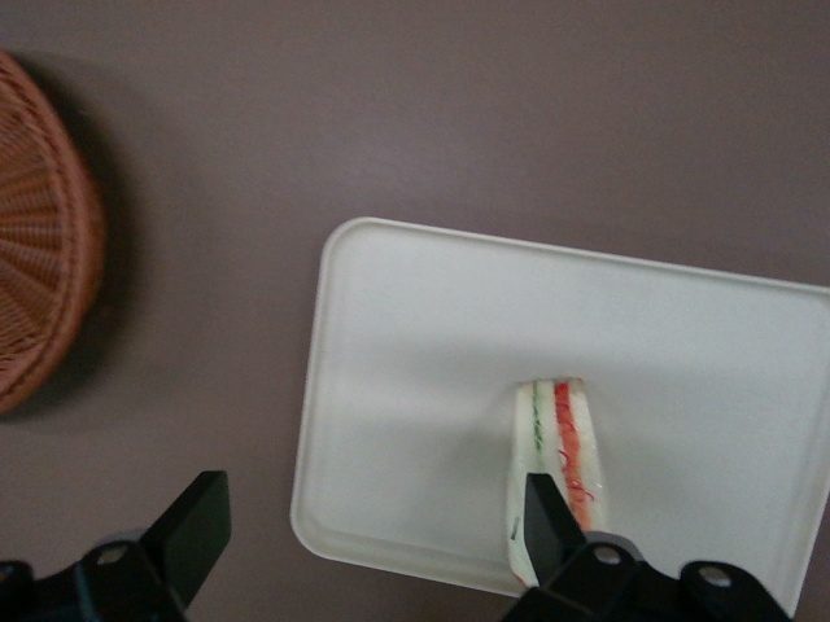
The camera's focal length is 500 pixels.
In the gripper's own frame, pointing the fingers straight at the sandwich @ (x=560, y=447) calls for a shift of 10.5 cm to the right and 5.8 cm down.
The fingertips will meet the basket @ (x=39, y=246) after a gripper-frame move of 27.4 cm to the left, 6.9 cm up and 23.2 cm forward.
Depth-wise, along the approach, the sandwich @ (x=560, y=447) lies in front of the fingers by 15.3 cm.
